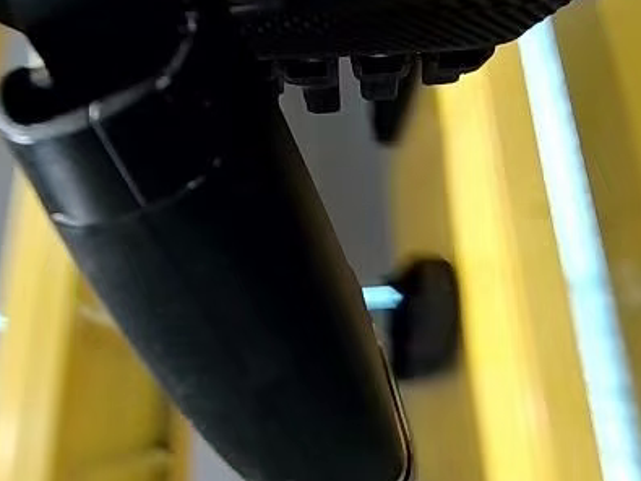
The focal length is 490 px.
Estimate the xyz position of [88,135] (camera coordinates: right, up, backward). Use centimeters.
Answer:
(-2.5, 1.1, -5.4)

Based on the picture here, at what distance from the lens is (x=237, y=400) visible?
0.079 meters

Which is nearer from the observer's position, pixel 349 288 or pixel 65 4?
pixel 65 4

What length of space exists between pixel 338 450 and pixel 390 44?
7.2cm

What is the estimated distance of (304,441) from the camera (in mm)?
87

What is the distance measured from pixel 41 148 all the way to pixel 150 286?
0.82 inches

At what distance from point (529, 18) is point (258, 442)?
3.10 inches

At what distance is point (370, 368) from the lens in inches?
3.57

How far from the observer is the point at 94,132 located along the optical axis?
2.10 inches

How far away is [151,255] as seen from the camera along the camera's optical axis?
62 millimetres

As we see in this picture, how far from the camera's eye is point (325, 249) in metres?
0.077

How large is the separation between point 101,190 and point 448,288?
1.586 ft

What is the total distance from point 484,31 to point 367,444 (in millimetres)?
75

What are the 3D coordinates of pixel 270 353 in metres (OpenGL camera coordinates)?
(-0.008, -0.017, -0.074)

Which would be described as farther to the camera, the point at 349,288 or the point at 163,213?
the point at 349,288

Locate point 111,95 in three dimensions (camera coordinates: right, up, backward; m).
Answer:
(-0.023, 0.016, -0.053)

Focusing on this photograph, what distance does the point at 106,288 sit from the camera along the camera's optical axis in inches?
2.65

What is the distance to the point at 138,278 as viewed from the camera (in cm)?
6.4

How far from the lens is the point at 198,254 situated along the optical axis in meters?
0.063

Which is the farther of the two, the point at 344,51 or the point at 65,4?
the point at 344,51
